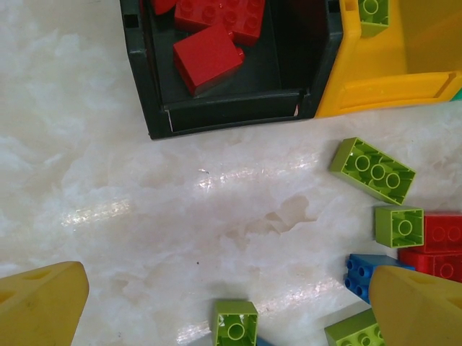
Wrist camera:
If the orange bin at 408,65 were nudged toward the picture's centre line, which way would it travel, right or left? Left.
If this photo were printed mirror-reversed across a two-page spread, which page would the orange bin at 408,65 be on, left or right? Left.
